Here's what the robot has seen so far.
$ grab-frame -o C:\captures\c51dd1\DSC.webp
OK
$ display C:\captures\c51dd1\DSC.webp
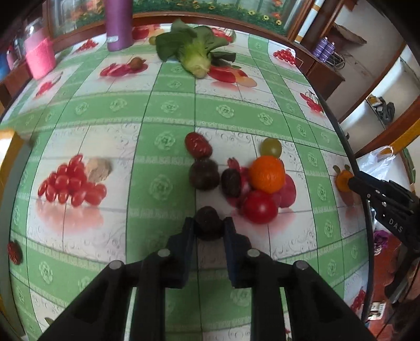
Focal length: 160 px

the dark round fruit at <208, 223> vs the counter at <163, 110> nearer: dark round fruit
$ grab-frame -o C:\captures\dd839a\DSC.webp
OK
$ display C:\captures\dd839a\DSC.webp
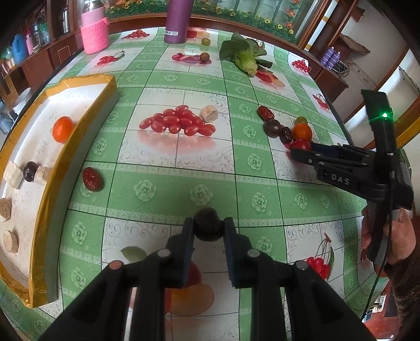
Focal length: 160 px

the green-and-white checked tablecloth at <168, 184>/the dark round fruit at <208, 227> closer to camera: dark round fruit
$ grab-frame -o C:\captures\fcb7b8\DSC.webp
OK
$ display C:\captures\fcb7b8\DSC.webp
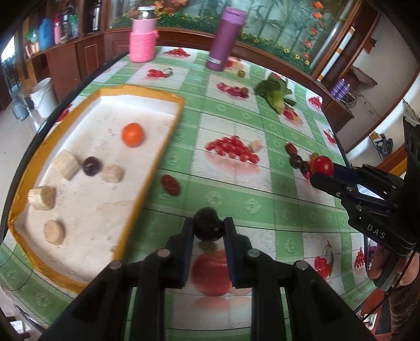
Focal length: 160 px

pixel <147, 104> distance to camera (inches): 9.9
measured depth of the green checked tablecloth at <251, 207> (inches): 8.8
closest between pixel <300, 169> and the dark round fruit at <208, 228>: dark round fruit at <208, 228>
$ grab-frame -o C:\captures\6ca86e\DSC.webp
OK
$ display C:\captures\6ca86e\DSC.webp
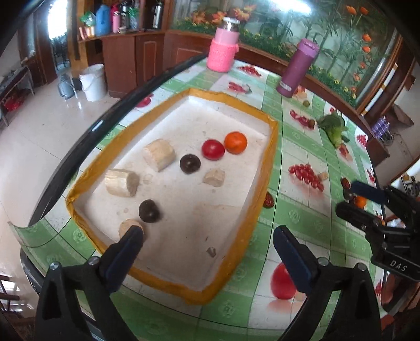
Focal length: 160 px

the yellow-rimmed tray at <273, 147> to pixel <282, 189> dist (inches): 2.7
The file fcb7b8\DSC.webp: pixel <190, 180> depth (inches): 8.6
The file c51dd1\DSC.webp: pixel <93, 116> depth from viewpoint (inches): 5.8
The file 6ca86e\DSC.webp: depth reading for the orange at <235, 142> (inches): 9.0
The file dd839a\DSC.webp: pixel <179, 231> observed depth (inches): 5.7
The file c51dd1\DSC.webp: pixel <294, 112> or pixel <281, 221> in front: pixel <281, 221>
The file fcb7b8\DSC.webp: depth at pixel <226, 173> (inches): 9.4
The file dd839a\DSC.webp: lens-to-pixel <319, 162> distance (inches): 5.5
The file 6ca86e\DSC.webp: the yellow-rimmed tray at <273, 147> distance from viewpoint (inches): 8.7
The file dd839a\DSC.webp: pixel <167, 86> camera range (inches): 8.7
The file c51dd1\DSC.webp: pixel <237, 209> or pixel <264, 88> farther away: pixel <264, 88>
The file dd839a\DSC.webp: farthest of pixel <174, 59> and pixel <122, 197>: pixel <174, 59>
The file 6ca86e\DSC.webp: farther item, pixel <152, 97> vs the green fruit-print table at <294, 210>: pixel <152, 97>
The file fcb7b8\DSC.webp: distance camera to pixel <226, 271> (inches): 6.8
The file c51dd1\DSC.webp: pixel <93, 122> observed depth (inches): 5.7
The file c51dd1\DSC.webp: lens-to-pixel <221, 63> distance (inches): 9.6
